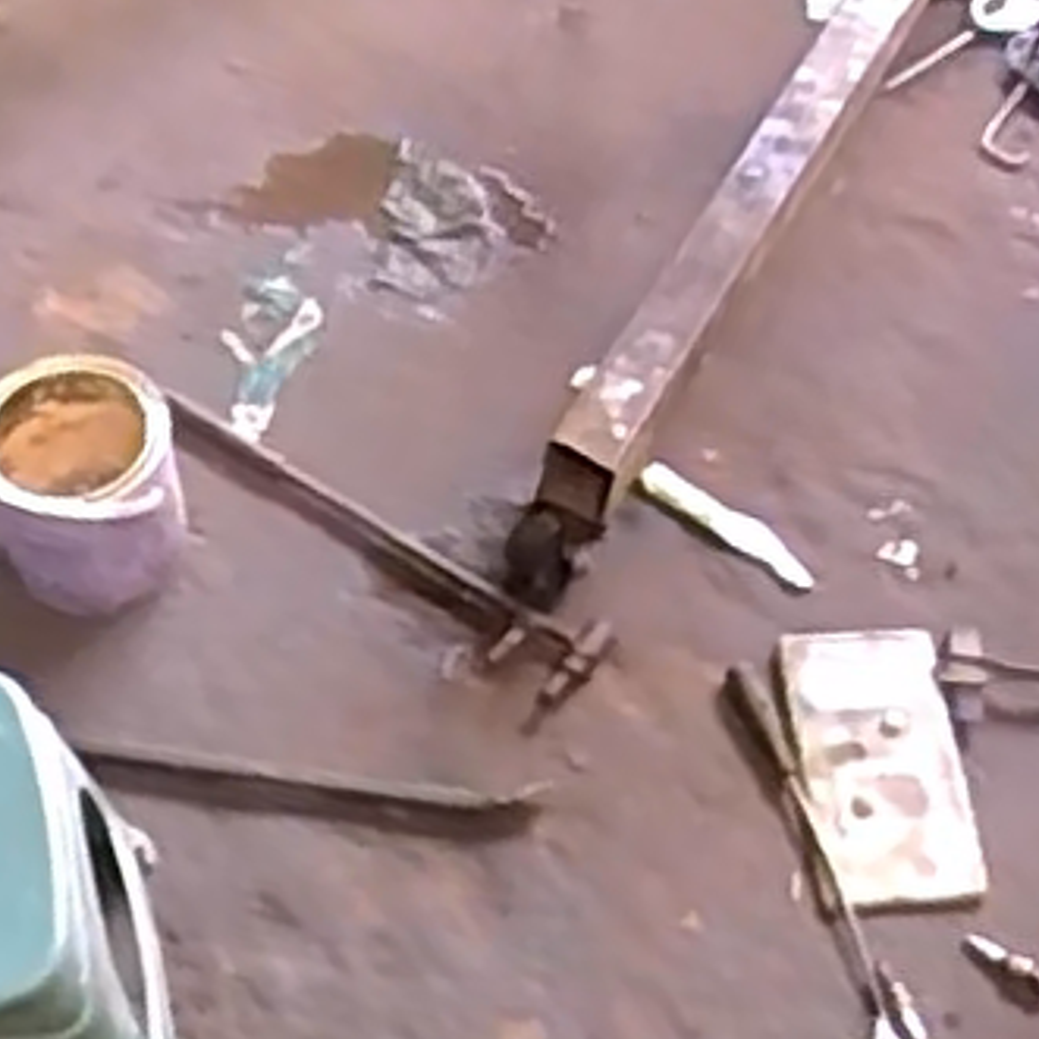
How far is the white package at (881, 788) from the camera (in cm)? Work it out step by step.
Edge pixels: (847, 629), (914, 909)
Actual size ~ 23.2 cm
Size in the image = sqrt((914 - 847)**2 + (909 - 629)**2) = 288 px
Focal length ~ 1930 px
Depth = focal length * actual size / size in the image = 1930 * 23.2 / 288 = 155.5 cm
